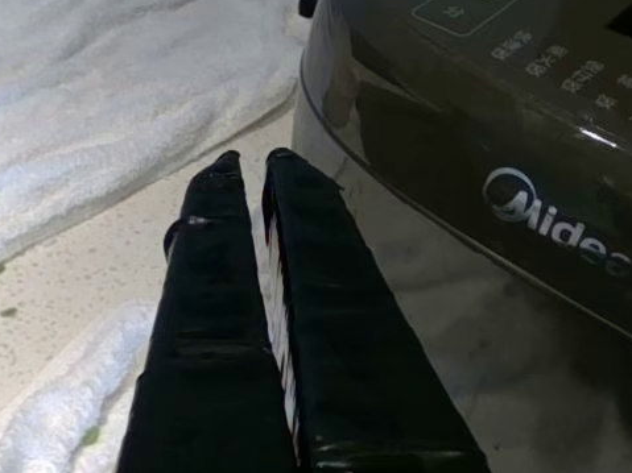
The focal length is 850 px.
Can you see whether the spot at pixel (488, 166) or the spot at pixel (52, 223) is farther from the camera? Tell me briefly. The spot at pixel (52, 223).
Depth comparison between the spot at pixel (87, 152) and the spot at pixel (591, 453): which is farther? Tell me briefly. The spot at pixel (87, 152) is farther.
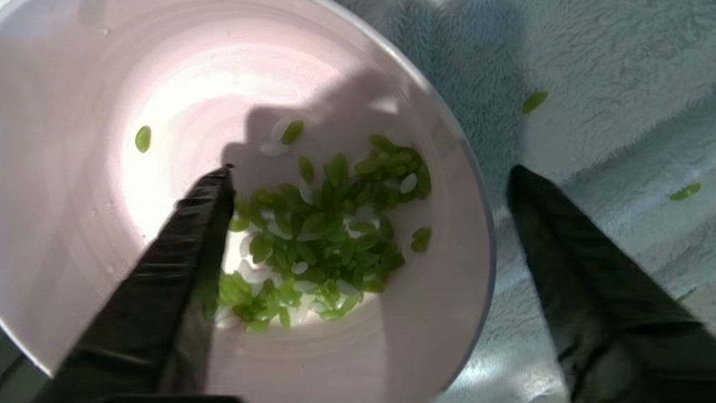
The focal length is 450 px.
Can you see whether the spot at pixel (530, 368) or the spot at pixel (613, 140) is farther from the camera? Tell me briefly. The spot at pixel (530, 368).
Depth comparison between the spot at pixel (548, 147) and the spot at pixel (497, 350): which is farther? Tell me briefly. The spot at pixel (497, 350) is farther.
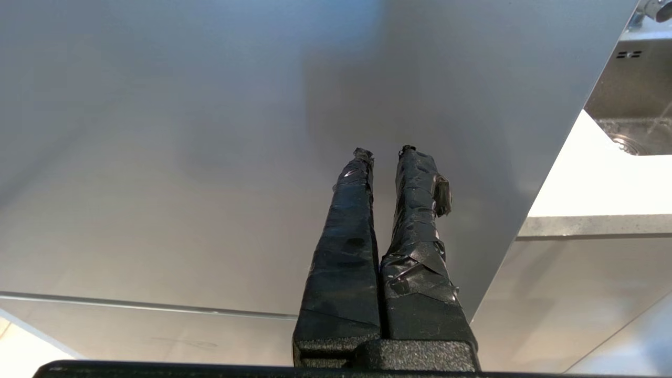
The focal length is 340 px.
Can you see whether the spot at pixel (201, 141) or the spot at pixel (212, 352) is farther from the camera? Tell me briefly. The spot at pixel (212, 352).
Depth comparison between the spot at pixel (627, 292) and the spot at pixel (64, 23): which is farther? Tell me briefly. The spot at pixel (627, 292) is farther.
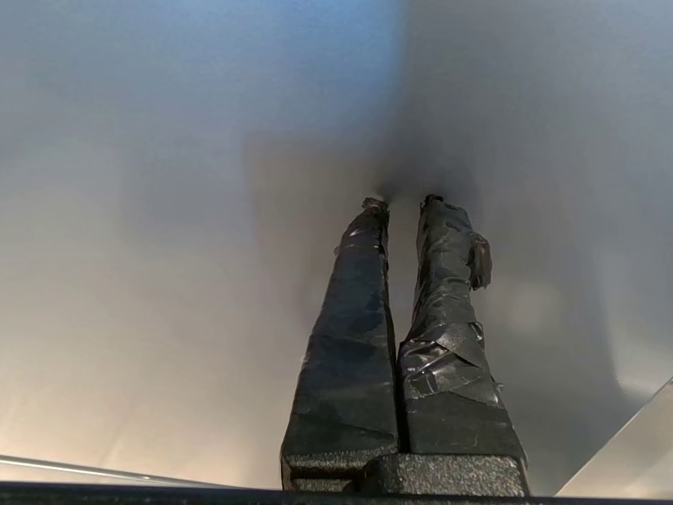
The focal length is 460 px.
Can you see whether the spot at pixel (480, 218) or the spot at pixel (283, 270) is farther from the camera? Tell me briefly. The spot at pixel (283, 270).
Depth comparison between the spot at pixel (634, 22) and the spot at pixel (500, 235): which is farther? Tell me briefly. The spot at pixel (500, 235) is farther.
